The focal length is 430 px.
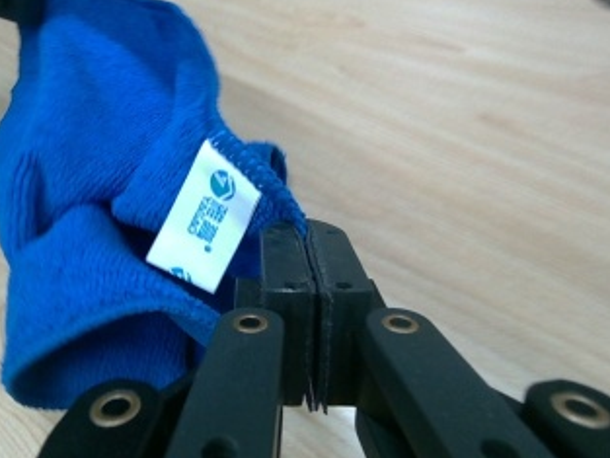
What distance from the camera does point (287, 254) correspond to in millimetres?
93

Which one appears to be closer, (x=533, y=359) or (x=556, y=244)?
(x=533, y=359)

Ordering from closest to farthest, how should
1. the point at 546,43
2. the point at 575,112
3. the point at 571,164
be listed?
the point at 571,164, the point at 575,112, the point at 546,43

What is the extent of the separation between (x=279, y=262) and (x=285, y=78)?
20.7 cm

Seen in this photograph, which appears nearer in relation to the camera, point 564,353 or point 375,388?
point 375,388

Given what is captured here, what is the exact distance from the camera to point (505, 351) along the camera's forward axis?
155 mm

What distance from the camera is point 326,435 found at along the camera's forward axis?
142 millimetres

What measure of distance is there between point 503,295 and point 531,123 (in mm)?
103

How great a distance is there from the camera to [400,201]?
0.200m

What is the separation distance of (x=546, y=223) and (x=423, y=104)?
9.3 centimetres

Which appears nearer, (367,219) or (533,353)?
(533,353)

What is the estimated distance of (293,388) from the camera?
0.081 meters

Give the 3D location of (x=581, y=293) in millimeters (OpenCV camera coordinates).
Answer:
(102, 24, 167)

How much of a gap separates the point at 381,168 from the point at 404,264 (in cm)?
5.6

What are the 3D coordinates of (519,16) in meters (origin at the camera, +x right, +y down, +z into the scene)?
(0.137, -0.137, 0.286)

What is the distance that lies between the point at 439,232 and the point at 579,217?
0.186ft

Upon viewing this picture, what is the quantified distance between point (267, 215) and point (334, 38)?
209mm

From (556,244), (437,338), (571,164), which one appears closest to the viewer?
(437,338)

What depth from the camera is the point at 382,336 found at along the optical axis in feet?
0.225

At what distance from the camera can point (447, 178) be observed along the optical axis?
0.677 ft

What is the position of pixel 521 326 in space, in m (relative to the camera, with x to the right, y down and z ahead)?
(0.077, 0.035, 0.160)

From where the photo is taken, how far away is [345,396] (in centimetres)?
8.1

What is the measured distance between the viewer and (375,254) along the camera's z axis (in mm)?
184
